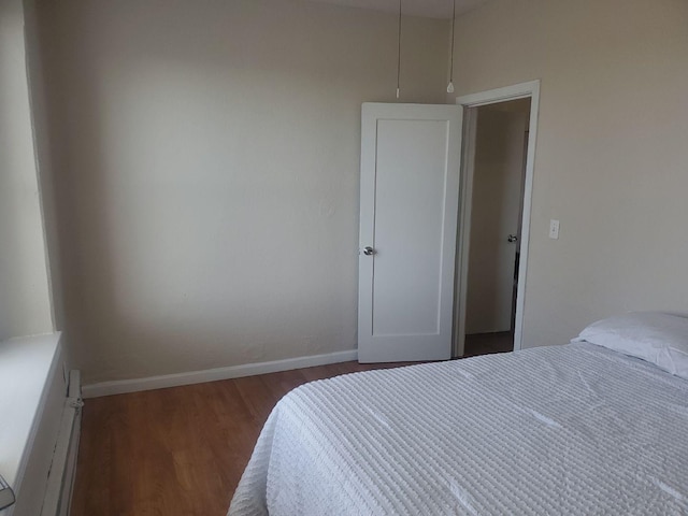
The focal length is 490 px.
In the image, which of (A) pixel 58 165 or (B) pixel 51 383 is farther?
(A) pixel 58 165

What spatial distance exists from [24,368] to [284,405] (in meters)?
1.14

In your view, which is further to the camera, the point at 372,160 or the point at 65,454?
the point at 372,160

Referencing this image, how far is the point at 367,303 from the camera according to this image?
375 centimetres

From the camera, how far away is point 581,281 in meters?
2.77

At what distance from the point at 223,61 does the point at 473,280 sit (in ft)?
9.25

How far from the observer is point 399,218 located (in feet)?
12.1

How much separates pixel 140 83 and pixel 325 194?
140 centimetres

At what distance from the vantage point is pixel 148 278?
3186 mm

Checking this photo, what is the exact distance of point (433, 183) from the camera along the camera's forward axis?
3.68 metres

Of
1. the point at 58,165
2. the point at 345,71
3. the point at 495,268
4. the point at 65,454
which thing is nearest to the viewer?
the point at 65,454

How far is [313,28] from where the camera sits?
3.39m

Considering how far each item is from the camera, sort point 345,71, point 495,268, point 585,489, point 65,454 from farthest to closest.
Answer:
point 495,268, point 345,71, point 65,454, point 585,489

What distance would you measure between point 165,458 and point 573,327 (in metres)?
2.38

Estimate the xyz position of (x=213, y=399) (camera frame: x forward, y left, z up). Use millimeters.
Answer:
(3186, 855, -925)

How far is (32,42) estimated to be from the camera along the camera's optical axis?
2508mm

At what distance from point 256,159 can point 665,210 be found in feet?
7.92

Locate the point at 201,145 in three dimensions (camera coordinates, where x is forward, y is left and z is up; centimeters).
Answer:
(318, 93, 73)

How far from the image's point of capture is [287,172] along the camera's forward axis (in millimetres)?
3463

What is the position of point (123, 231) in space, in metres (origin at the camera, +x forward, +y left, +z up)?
(3.07, 1.39, 0.17)

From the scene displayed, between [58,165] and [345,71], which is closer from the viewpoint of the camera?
[58,165]

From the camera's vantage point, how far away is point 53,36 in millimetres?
2773

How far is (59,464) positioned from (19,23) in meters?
1.92
